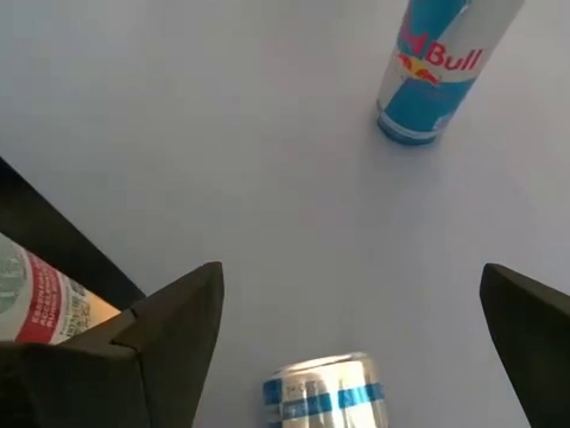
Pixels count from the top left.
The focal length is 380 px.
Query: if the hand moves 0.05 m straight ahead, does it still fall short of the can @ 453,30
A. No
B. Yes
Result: B. Yes
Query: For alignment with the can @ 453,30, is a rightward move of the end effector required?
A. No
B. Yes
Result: B. Yes
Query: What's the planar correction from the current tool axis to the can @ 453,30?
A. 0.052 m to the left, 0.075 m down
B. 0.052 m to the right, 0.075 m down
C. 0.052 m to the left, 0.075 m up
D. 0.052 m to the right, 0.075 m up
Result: D. 0.052 m to the right, 0.075 m up
